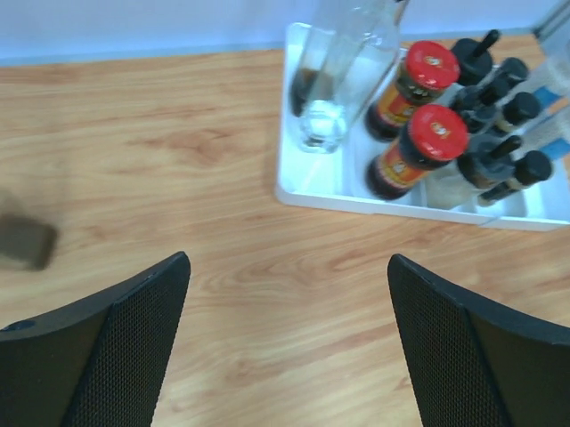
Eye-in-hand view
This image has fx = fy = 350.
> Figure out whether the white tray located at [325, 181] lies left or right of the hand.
right
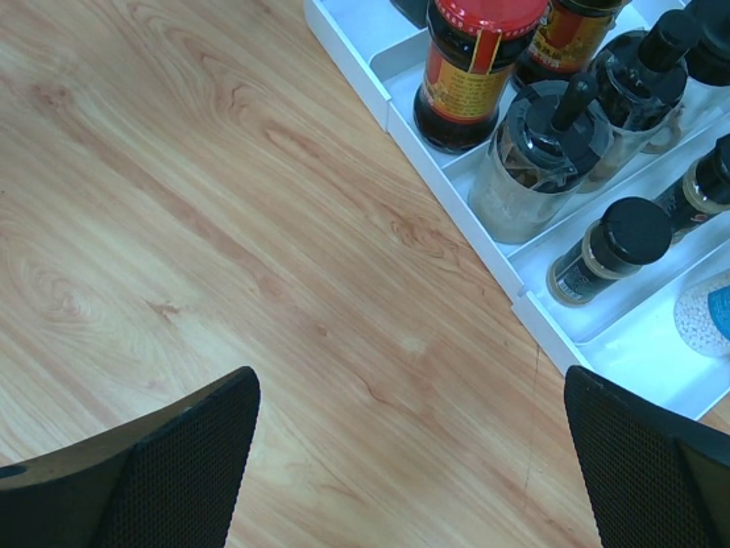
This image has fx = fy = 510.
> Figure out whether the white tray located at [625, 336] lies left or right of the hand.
right
